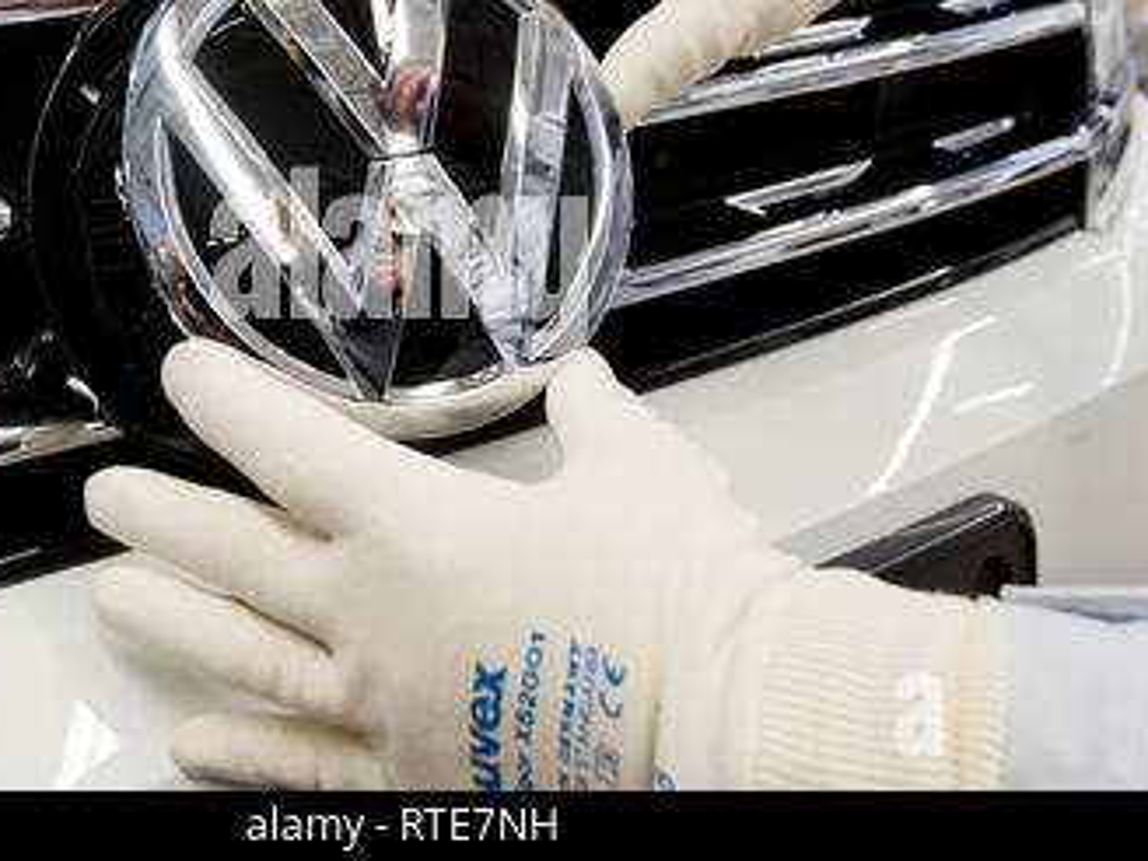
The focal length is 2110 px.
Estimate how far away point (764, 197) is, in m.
0.729
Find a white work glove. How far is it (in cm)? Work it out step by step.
Position in the image: (523, 614)
Endpoints: (96, 523), (999, 698)
Size in the image = √((999 − 96)² + (698 − 523)²) = 920 px
Physical size ≈ 22.6 cm
Depth = focal length × physical size ÷ size in the image = 2110 × 22.6 ÷ 920 = 51.8 cm
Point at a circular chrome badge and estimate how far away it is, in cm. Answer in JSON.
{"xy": [376, 169], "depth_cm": 55.7}
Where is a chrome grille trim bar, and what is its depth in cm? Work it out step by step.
Position in the image: (880, 211)
Endpoints: (614, 302), (1128, 124)
Size in the image = √((1128 − 614)² + (302 − 124)²) = 544 px
Physical size ≈ 19.2 cm
Depth = focal length × physical size ÷ size in the image = 2110 × 19.2 ÷ 544 = 74.5 cm
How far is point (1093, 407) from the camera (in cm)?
72.7
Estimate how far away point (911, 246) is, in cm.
79.0
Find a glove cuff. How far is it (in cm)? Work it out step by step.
Position in the image: (880, 691)
Endpoints: (761, 698), (1006, 680)
Size in the image = √((1006 − 761)² + (698 − 680)²) = 246 px
Physical size ≈ 5.7 cm
Depth = focal length × physical size ÷ size in the image = 2110 × 5.7 ÷ 246 = 48.9 cm
